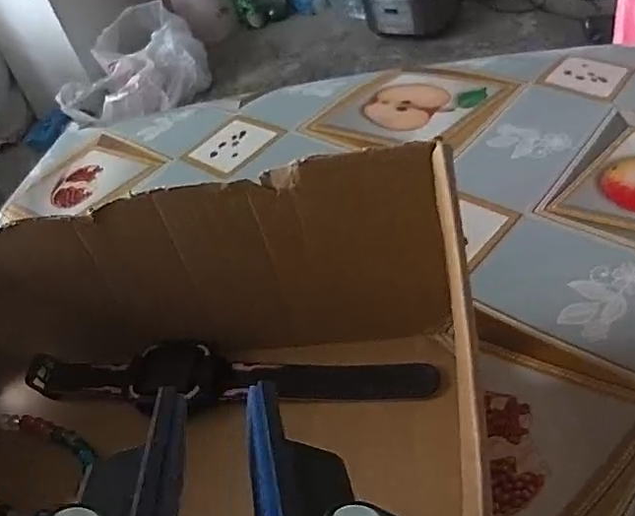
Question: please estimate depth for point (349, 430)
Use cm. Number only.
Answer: 24.9

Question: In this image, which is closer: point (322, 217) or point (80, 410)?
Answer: point (322, 217)

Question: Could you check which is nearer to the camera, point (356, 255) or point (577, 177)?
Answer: point (356, 255)

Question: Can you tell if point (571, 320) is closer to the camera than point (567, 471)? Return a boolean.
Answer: false

